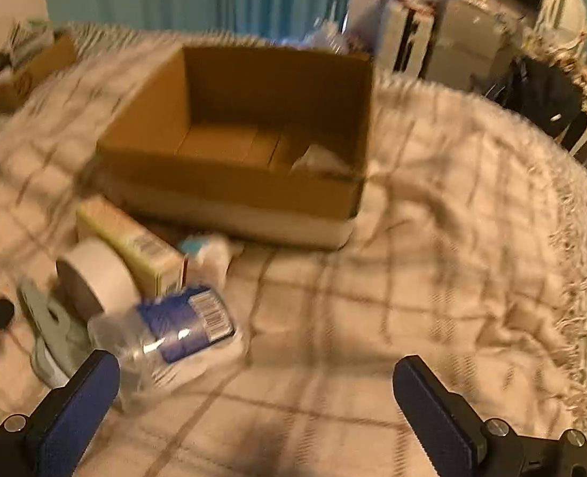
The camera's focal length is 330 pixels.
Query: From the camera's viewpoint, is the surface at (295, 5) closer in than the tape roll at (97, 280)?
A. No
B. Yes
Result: A
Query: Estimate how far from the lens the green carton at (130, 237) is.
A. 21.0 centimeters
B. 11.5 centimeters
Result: A
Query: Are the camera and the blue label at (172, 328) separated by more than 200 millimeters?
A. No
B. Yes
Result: A
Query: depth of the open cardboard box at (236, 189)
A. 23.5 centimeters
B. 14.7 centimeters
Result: A
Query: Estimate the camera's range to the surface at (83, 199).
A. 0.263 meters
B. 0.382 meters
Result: A
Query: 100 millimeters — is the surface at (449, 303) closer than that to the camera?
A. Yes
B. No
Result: B
